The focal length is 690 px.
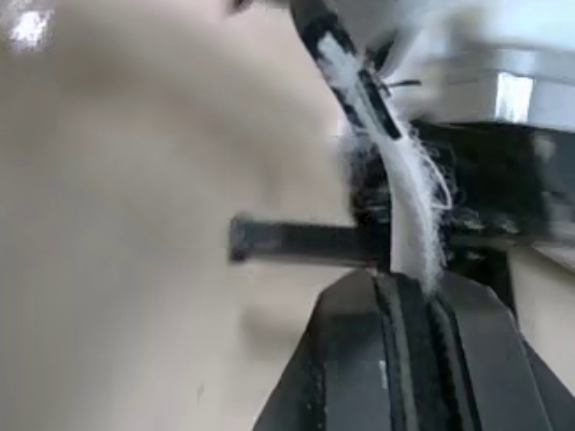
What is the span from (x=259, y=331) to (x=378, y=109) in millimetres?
138

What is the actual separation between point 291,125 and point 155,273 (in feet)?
0.358

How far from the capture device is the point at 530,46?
4.86 inches

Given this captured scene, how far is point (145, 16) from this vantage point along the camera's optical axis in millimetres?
313

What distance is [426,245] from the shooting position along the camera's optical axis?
0.082 m

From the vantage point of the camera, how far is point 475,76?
13.3 centimetres

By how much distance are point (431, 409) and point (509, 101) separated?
0.263 ft

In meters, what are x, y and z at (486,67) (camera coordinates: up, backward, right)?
(0.028, -0.129, 0.038)

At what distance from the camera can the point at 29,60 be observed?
26.4 centimetres

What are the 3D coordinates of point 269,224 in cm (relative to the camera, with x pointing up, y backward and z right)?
(-0.3, -19.7, -0.5)

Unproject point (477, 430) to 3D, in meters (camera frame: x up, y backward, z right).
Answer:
(-0.020, -0.061, 0.017)

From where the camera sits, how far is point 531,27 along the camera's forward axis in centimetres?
12.3

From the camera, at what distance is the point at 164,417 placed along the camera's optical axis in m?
0.183

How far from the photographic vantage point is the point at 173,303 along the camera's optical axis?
0.209m

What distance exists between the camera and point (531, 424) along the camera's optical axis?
6.2 centimetres

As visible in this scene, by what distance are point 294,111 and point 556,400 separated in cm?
25.1
